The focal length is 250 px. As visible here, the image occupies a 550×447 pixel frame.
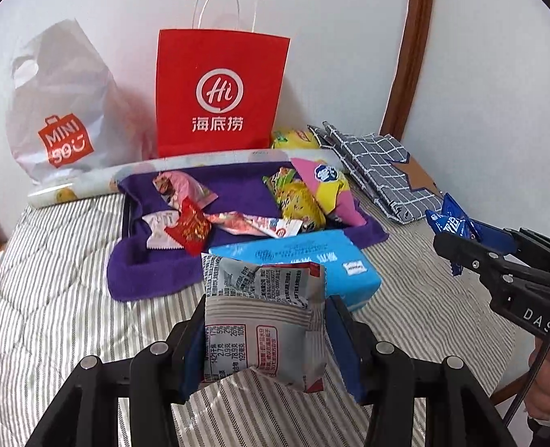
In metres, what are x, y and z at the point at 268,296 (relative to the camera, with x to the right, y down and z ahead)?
(-0.003, 0.030, 0.100)

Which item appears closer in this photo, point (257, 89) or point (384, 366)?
point (384, 366)

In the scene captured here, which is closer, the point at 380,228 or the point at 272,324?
the point at 272,324

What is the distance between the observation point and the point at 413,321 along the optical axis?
25.6cm

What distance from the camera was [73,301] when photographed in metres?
0.20

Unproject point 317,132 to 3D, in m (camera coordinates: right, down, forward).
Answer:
(0.108, -0.230, 0.595)

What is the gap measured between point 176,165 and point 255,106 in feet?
0.59

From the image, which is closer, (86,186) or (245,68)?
(86,186)

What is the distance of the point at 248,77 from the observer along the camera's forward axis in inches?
15.24

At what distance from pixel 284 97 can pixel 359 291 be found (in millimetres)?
520

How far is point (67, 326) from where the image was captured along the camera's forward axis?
174 mm

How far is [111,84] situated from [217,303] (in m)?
0.42

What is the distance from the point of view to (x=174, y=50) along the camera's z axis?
30.8 centimetres

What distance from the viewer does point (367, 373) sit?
0.06 m

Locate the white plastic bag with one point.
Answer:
(61,105)

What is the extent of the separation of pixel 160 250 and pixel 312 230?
194 mm

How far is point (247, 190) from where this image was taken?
1.353 feet

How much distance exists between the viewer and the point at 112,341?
7.10 inches
